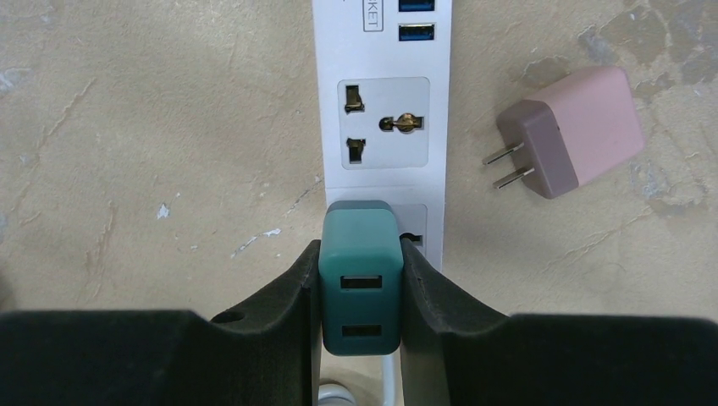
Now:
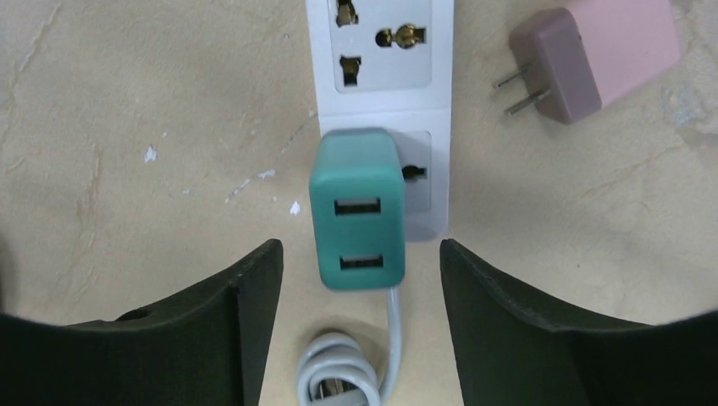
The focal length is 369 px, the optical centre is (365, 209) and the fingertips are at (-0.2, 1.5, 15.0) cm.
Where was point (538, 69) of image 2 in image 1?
[523, 151]
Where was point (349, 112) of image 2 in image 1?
[353, 185]
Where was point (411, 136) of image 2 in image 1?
[409, 208]
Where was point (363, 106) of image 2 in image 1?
[366, 181]
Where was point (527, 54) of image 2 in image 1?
[513, 136]
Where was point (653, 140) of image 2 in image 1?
[626, 210]
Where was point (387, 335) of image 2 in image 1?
[380, 387]
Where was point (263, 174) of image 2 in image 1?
[269, 232]
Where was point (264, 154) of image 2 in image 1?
[271, 214]
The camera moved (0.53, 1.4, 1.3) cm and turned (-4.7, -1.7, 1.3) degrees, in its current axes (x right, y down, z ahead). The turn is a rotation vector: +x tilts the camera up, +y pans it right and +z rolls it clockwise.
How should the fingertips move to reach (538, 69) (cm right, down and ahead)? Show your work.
Match in image 1: (523, 151)
Lens distortion: small
Without the rotation = (523, 151) rotated by (4.7, 1.7, -1.3) degrees = (537, 115)
Parallax in y = 115 - 69 = 46 px
Pixels from centre = 115 - 209 = -94 px
Depth = (focal length × move down - pixels from centre × move ahead) / parallax = (369 × 1.4 - (-94) × 1.3) / 46 = (516.6 - (-122.2)) / 46 = 638.8 / 46 = 13.9 cm
Right of the camera = (x - centre x) × depth / focal length = (538 - 365) × 13.9 / 369 = 6.5 cm
Down from the camera = (y - centre y) × depth / focal length = (69 - 209) × 13.9 / 369 = -5.3 cm
Offset = (right, down, depth) - fingertips = (6.5, -5.3, 13.9) - (-0.2, 1.5, 15.0) = (6.7, -6.8, -1.1) cm
Would the fingertips close on that exact spot? no
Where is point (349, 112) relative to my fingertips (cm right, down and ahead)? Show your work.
Match in image 1: (353, 185)
Lens distortion: small
Without the rotation = (353, 185) rotated by (4.7, 1.7, -1.3) degrees = (363, 155)
Parallax in y = 155 - 112 = 43 px
Pixels from centre = 155 - 209 = -54 px
Depth = (focal length × move down - pixels from centre × move ahead) / parallax = (369 × 1.4 - (-54) × 1.3) / 43 = (516.6 - (-70.2)) / 43 = 586.8 / 43 = 13.6 cm
Right of the camera = (x - centre x) × depth / focal length = (349 - 365) × 13.6 / 369 = -0.6 cm
Down from the camera = (y - centre y) × depth / focal length = (112 - 209) × 13.6 / 369 = -3.6 cm
Offset = (right, down, depth) - fingertips = (-0.6, -3.6, 13.6) - (-0.2, 1.5, 15.0) = (-0.4, -5.1, -1.4) cm
Would the fingertips close on that exact spot? no
